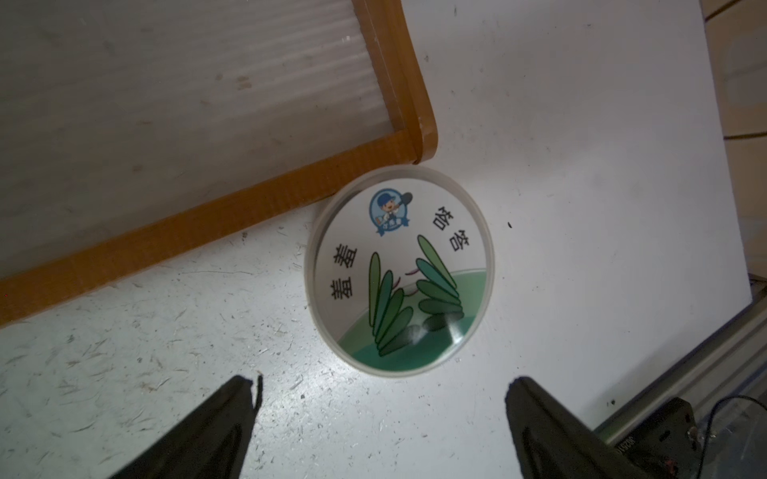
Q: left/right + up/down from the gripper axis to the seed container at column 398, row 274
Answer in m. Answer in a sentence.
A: The gripper should go 0.006 m to the right and 0.027 m up.
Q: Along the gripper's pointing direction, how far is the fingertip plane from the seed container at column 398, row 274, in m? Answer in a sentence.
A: Measured along the approach axis, the fingertips are short of the seed container at column 398, row 274 by 0.029 m.
